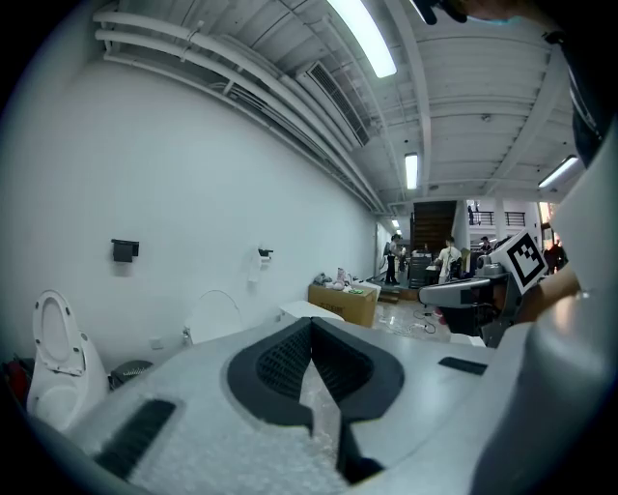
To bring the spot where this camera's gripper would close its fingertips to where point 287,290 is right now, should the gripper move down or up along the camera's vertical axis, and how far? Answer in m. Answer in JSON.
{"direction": "down", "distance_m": 0.484}

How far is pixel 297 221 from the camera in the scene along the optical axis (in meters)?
1.879

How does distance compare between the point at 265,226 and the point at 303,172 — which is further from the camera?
the point at 303,172

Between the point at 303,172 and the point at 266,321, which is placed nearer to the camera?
the point at 266,321

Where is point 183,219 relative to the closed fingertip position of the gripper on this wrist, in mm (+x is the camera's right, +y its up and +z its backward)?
(-956, 260, -792)

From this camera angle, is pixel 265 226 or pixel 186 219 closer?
pixel 186 219

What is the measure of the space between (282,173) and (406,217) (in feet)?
16.263

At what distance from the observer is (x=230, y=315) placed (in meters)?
0.880

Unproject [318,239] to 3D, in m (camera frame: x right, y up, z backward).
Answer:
(0.149, 0.120, -2.232)

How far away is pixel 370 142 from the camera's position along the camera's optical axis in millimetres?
2034

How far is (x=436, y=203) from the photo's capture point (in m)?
3.438

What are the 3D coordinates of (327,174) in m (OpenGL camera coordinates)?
(0.351, 1.319, -2.469)

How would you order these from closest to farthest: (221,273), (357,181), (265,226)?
1. (221,273)
2. (265,226)
3. (357,181)

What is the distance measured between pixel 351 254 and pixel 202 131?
10.621 feet

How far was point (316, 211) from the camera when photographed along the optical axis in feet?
7.176

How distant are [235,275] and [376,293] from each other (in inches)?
73.88

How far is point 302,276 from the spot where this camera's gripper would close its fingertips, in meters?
1.889

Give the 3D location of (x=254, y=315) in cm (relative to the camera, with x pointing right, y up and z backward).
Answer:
(-56.3, -71.6, -138.5)

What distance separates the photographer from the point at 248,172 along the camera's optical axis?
4.313 ft

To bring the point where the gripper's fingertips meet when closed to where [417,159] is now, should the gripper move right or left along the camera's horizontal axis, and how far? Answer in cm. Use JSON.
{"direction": "right", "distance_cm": 164.2}

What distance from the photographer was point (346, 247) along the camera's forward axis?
303.3 cm

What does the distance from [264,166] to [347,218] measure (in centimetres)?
210.9

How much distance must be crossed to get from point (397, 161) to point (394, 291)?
3.012m

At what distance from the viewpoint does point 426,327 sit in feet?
5.953

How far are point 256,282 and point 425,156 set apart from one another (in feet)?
10.067

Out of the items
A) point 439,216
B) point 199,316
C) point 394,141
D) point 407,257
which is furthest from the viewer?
point 407,257

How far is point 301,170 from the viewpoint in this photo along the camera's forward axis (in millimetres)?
1927
